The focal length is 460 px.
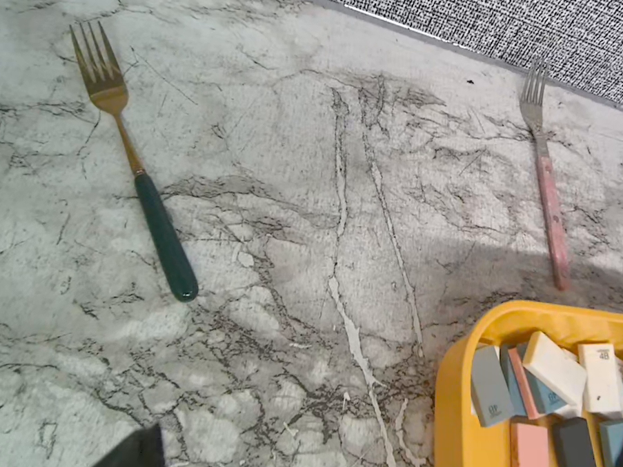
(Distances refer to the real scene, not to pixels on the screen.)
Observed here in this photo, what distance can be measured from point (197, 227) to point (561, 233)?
29.2 cm

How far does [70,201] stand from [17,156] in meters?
0.041

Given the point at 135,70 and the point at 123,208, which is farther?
the point at 135,70

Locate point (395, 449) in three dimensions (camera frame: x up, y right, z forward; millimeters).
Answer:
(-125, 55, 299)

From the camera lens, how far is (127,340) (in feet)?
0.947

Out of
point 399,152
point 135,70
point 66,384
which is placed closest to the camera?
point 66,384

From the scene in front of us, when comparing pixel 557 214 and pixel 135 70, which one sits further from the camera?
pixel 557 214

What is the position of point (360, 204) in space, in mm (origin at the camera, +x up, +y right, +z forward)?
(21, 39, 347)

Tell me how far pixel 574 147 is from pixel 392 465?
12.45 inches

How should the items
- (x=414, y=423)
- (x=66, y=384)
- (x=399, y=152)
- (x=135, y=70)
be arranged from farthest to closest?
(x=399, y=152) > (x=135, y=70) > (x=414, y=423) > (x=66, y=384)

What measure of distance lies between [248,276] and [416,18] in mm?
293

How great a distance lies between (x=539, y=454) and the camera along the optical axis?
0.301 m

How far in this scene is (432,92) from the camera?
39.8 cm

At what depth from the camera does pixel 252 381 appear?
29.4 centimetres

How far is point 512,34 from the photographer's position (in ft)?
1.416

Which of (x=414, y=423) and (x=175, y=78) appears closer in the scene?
(x=414, y=423)

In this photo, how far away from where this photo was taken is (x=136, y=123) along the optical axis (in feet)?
1.085

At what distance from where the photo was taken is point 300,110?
0.362 metres

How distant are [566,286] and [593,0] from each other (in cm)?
25.7

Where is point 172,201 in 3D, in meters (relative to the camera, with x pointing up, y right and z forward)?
(0.021, -0.088, 0.319)

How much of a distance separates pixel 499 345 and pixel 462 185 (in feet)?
0.409

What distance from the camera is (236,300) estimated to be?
0.307 metres

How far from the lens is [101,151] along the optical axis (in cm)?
32.0
